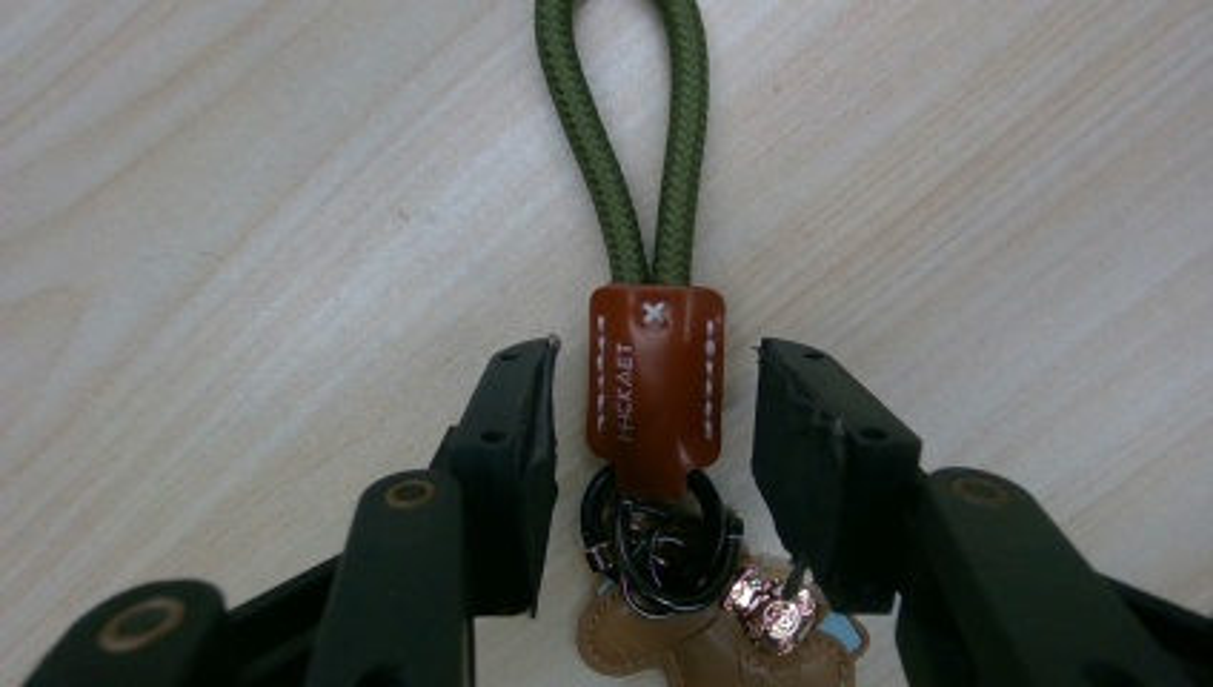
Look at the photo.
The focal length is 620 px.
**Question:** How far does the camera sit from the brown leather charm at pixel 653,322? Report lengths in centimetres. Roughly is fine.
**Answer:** 11 cm

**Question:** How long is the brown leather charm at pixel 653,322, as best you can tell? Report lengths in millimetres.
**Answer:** 39 mm

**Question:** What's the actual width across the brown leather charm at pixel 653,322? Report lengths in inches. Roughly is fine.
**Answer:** 1 in

